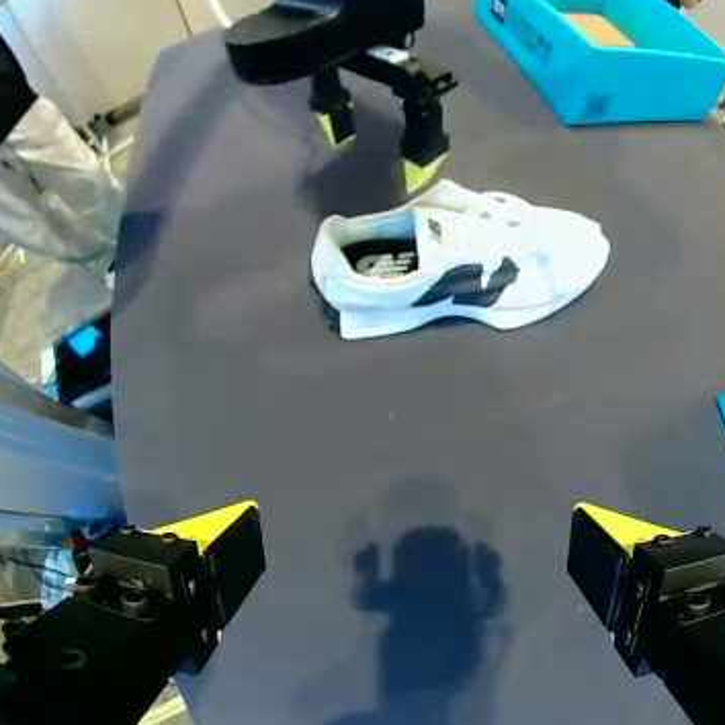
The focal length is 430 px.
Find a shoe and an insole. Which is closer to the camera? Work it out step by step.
Shoe: at (492, 259), depth ≈ 35.2 cm
Insole: at (377, 259), depth ≈ 39.9 cm
Depths: 35.2 < 39.9
Closer to the camera: shoe
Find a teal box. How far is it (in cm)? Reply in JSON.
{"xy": [672, 76], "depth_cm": 43.9}
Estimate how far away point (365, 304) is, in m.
0.363
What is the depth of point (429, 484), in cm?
37.5
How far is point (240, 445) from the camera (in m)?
0.388
